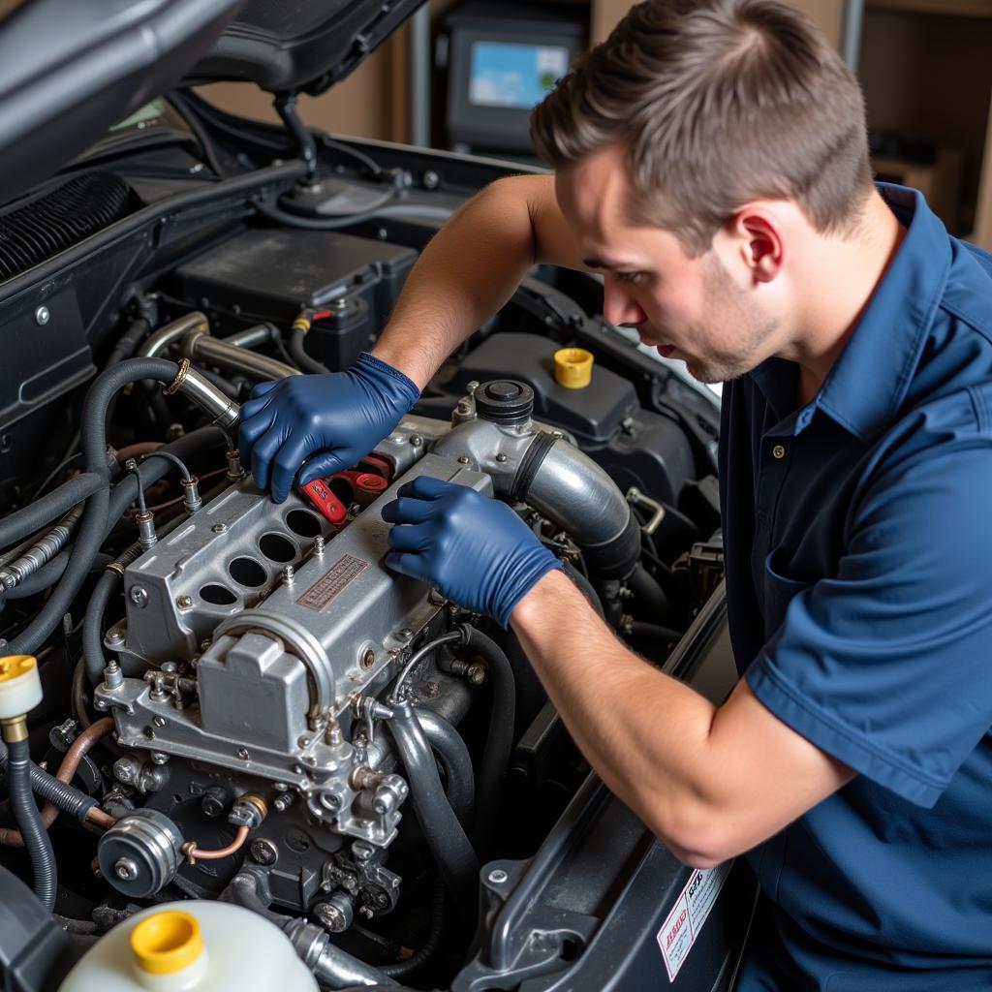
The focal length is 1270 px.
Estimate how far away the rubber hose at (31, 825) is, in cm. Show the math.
Edges: (12, 743), (52, 911)
True size ~ 15.6 cm
Size in pixels = sqrt((52 - 12)**2 + (911 - 743)**2) = 173 px
Depth = focal length * true size / size in pixels = 1270 * 15.6 / 173 = 114.5 cm
